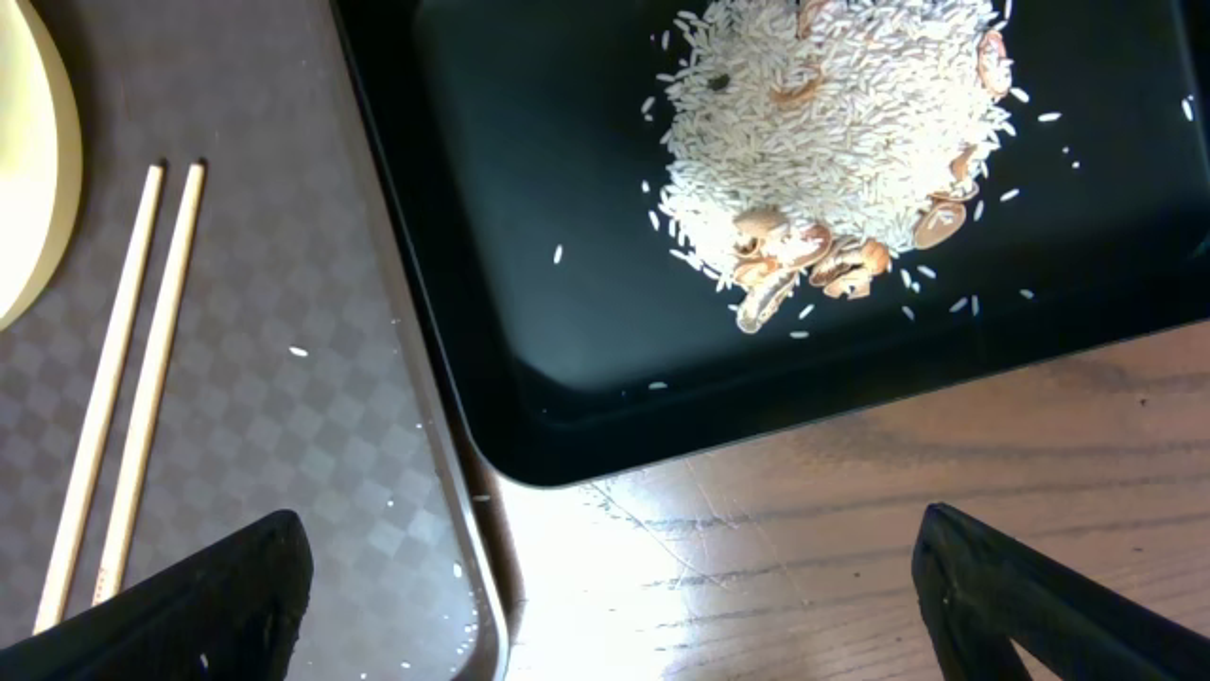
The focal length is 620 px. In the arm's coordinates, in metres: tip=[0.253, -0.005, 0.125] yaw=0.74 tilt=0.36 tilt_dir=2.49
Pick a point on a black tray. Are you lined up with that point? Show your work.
Black tray: pixel (505, 84)
Going straight down, the gripper lands at: (625, 403)
Gap right in the image ≈ -0.044 m
Gap up in the image ≈ 0.116 m
Image right, in the arm's axes = (cos(yaw), sin(yaw)) = (cos(0.74), sin(0.74)) = (0.738, 0.674)
Image up, in the arm's axes = (-sin(yaw), cos(yaw)) = (-0.674, 0.738)
Move = gap right × image right + gap up × image up = -0.044 × (0.738, 0.674) + 0.116 × (-0.674, 0.738) = (-0.111, 0.056) m
Goal = tip + move = (0.253, -0.005) + (-0.111, 0.056) = (0.142, 0.051) m
Length of the move = √((-0.111)² + 0.056²) = 0.124 m
Lined up (within 0.02 m)? 0.124 ≥ 0.02, so no
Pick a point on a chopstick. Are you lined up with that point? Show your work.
Chopstick: pixel (95, 428)
Going straight down, the gripper lands at: (625, 403)
Gap right in the image ≈ -0.215 m
Gap up in the image ≈ -0.015 m
Image right, in the arm's axes = (cos(yaw), sin(yaw)) = (cos(0.74), sin(0.74)) = (0.738, 0.674)
Image up, in the arm's axes = (-sin(yaw), cos(yaw)) = (-0.674, 0.738)
Move = gap right × image right + gap up × image up = -0.215 × (0.738, 0.674) + (-0.015) × (-0.674, 0.738) = (-0.149, -0.156) m
Goal = tip + move = (0.253, -0.005) + (-0.149, -0.156) = (0.104, -0.161) m
Length of the move = √((-0.149)² + (-0.156)²) = 0.216 m
Lined up (within 0.02 m)? 0.216 ≥ 0.02, so no
